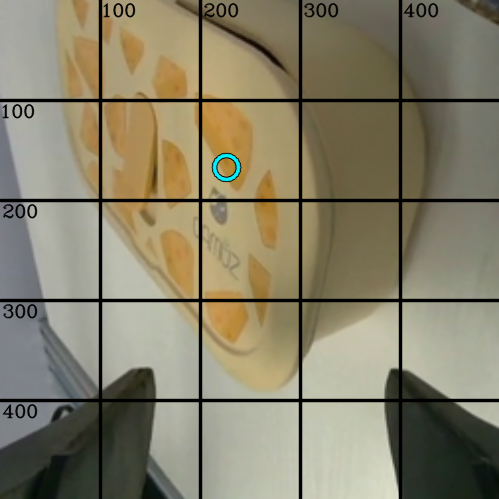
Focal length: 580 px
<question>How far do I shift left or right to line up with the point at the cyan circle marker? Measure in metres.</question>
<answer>My estimate is 0.012 m to the left.</answer>
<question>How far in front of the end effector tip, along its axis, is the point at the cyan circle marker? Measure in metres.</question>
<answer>0.050 m or so.</answer>
